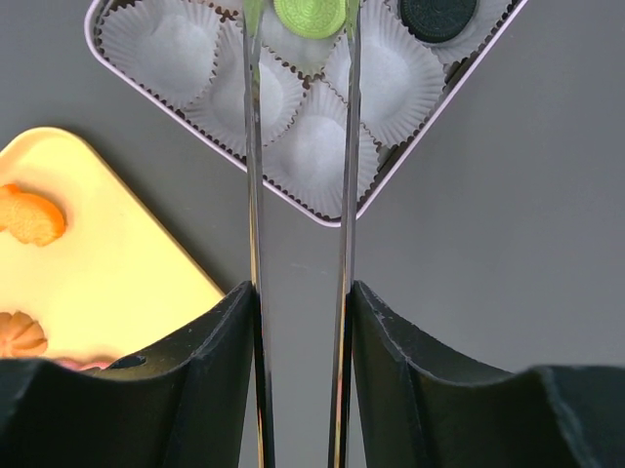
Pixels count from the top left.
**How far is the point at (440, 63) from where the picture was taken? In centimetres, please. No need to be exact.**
22 cm

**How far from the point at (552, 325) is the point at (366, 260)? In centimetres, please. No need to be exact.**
15 cm

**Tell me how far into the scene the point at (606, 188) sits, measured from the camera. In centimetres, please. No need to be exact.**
27 cm

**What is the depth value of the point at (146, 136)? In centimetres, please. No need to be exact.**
26 cm

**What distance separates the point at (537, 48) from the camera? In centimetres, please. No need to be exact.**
25 cm

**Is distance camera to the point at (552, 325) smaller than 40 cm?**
yes

